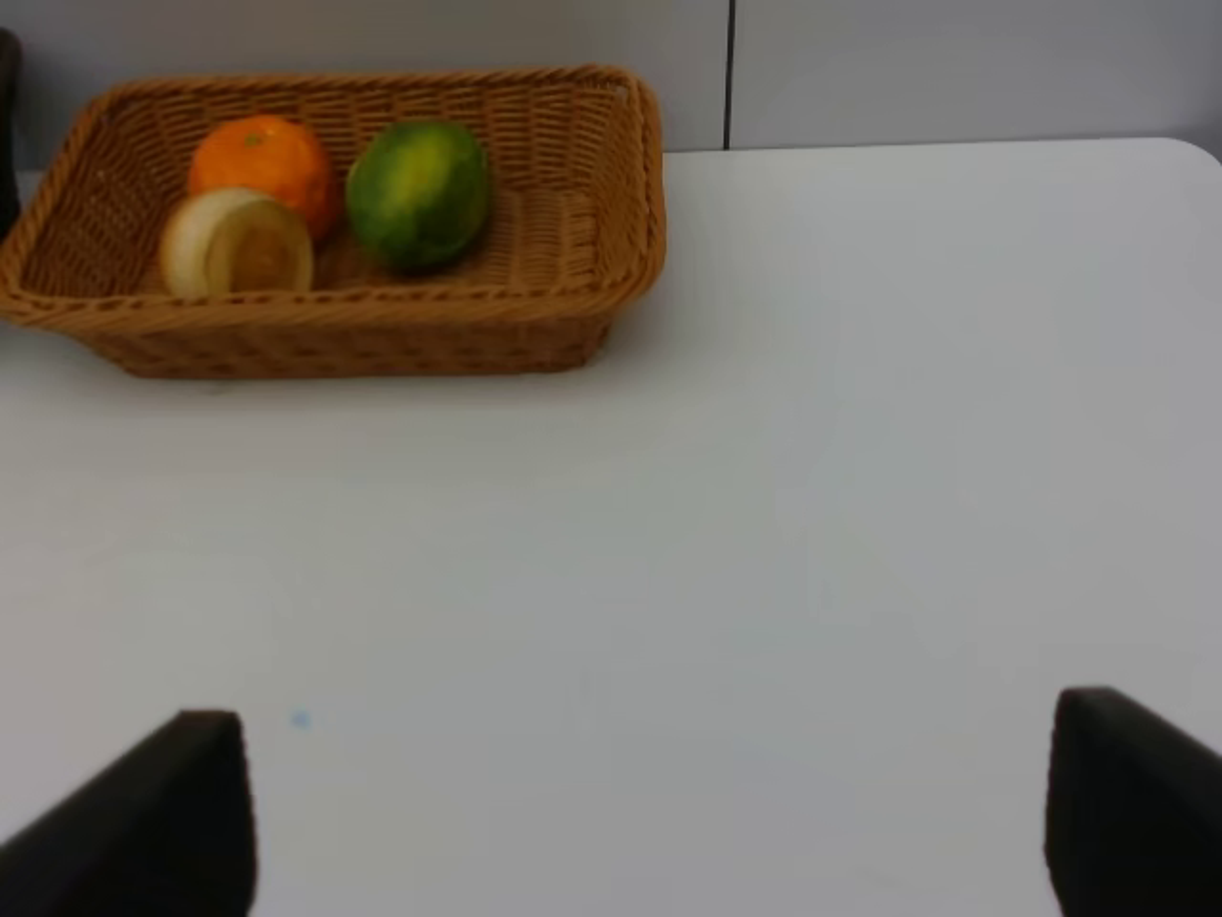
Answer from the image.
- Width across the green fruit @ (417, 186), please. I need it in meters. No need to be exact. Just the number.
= 0.07
